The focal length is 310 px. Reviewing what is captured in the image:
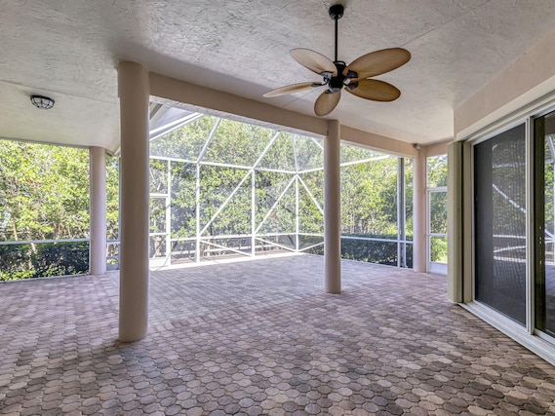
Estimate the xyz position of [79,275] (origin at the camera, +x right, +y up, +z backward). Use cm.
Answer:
(-421, -144, -657)

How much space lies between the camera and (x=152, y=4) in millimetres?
2211

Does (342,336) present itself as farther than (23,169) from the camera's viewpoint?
No

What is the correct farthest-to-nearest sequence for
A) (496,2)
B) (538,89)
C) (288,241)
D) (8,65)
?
1. (288,241)
2. (8,65)
3. (538,89)
4. (496,2)

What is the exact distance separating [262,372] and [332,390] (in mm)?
582

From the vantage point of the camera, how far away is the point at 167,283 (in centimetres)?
584

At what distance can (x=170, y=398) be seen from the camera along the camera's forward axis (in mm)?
2161

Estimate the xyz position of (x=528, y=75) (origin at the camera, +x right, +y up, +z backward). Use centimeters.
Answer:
(228, 120, -274)

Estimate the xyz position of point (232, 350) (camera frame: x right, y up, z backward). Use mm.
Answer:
(-427, -1362, -2928)

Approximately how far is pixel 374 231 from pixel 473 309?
4492mm

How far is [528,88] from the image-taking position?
2744 mm

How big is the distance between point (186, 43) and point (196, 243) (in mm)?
6152

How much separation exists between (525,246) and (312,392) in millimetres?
2628

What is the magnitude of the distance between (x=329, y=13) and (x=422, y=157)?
5358 mm

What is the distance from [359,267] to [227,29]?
241 inches

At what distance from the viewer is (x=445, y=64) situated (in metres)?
3.06

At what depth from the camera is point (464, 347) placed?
9.61 feet

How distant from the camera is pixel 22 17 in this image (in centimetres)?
233

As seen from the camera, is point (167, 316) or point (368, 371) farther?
point (167, 316)

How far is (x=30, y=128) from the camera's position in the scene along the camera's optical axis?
17.5 ft

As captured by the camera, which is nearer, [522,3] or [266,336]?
[522,3]

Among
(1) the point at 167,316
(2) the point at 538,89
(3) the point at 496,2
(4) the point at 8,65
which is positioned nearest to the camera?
(3) the point at 496,2

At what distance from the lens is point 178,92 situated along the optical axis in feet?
11.5
